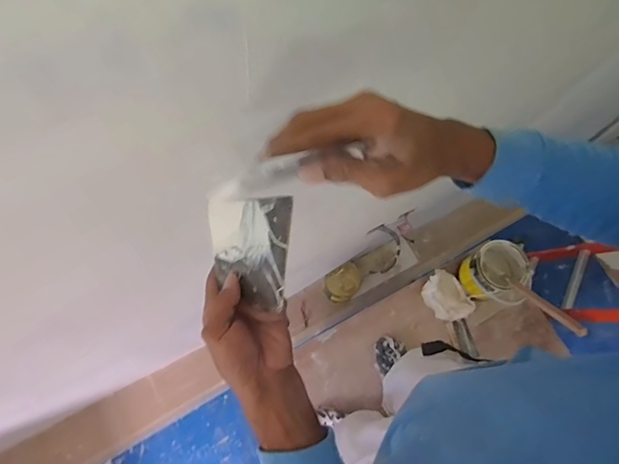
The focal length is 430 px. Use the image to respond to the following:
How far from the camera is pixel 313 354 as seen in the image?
5.032ft

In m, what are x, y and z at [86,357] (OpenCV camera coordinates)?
(-1.001, 0.565, 1.943)

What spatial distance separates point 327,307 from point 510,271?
1076 millimetres

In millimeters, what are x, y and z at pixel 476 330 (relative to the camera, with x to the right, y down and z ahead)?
(644, 381, 1665)

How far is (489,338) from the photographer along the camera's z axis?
1.654m

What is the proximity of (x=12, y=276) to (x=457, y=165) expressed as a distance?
1961mm

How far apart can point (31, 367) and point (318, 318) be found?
1323mm

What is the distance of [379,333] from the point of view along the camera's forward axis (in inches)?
62.95

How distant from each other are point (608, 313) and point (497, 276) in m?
0.513

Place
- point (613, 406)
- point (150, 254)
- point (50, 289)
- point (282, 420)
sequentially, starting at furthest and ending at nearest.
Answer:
point (150, 254)
point (50, 289)
point (282, 420)
point (613, 406)

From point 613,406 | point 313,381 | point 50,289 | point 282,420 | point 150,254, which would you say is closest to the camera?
point 613,406

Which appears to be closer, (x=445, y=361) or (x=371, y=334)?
(x=445, y=361)

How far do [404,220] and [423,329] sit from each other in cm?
43.7

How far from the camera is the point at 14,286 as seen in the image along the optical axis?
1.764m

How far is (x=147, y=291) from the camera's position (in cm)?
212.6

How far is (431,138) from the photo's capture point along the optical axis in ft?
1.043

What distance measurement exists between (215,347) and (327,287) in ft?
5.957

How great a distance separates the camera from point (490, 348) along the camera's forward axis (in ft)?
5.422

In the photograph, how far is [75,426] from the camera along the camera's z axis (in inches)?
82.90

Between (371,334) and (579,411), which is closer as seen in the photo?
(579,411)

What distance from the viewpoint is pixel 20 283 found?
178.3cm

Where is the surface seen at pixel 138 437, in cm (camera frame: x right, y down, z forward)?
(-87.9, 105.7, 222.9)

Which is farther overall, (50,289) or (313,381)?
(50,289)
